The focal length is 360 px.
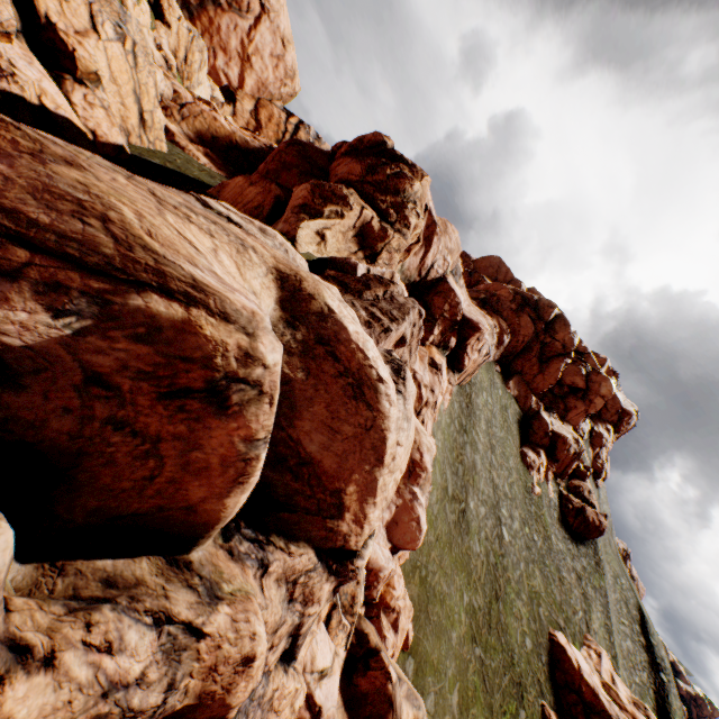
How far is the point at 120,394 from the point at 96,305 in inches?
31.4

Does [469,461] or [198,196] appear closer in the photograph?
[198,196]

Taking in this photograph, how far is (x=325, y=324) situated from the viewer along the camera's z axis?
5.60m

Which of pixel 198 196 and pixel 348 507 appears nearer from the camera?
pixel 348 507

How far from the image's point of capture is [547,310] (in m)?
50.8

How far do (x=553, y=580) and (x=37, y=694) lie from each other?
4866 cm

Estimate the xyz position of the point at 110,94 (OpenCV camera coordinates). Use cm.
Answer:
(-1528, -1625, 2208)

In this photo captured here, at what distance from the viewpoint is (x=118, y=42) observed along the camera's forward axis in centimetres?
2206

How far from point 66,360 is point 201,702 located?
11.0 feet

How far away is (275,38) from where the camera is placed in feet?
188

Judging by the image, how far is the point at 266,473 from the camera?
537 cm

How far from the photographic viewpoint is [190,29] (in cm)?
4416

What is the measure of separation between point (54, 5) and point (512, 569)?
51.1m

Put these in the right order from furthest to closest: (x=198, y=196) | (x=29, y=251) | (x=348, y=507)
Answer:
1. (x=198, y=196)
2. (x=348, y=507)
3. (x=29, y=251)

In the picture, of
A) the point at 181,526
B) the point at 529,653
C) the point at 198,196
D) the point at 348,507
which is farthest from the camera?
the point at 529,653

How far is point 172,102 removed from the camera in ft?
113

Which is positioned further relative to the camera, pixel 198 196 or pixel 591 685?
pixel 591 685

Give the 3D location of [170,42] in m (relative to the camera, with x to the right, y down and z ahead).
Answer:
(-22.41, -37.57, 42.56)

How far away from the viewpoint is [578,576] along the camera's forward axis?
143 ft

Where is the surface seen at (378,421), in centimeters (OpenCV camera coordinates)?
(29, 98, 568)

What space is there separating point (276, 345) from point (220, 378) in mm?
607

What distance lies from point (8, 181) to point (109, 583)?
3.90m

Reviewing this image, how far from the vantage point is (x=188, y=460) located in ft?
11.5
